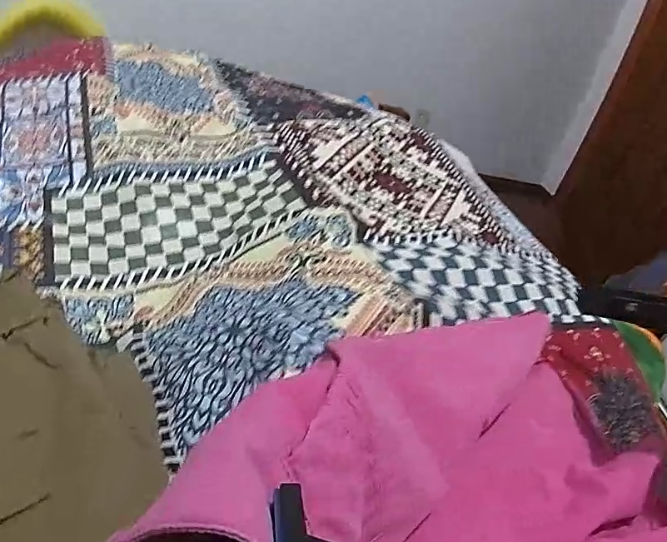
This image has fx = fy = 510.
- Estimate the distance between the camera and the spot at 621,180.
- 1904 mm
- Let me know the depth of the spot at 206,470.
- 105 mm
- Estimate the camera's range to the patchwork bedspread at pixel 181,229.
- 391 mm
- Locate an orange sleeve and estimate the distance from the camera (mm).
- not in view
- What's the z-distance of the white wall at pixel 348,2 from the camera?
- 1387 mm
